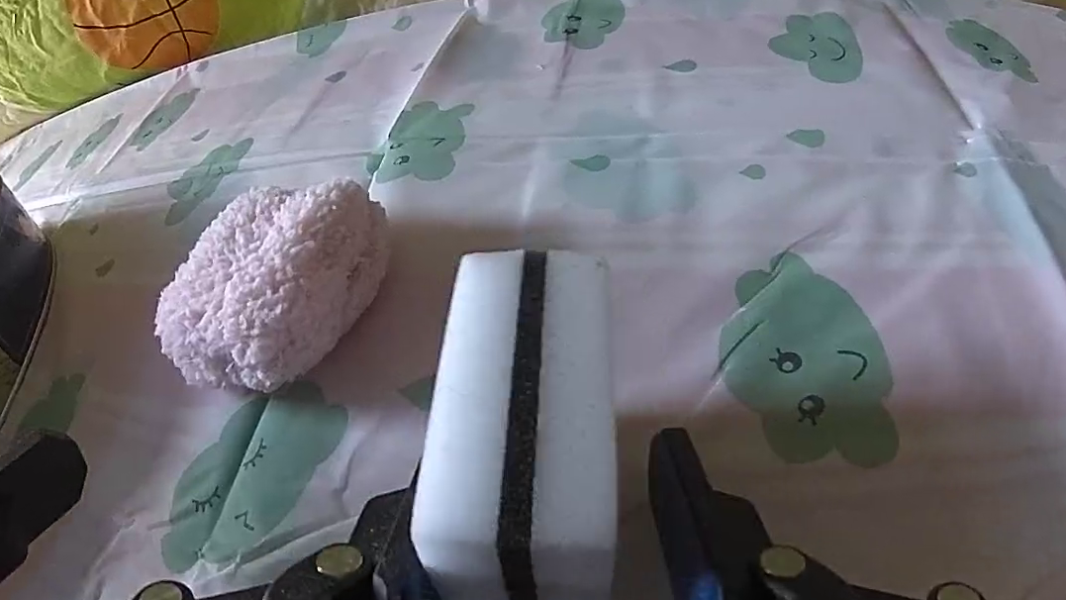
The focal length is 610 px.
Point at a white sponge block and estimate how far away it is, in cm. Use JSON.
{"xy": [517, 493], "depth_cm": 8.3}
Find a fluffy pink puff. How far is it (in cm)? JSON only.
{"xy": [286, 269], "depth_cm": 14.6}
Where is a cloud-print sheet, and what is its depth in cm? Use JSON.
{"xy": [962, 282], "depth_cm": 14.9}
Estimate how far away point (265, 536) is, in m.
0.13
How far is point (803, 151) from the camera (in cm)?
19.7
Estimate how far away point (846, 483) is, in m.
0.12
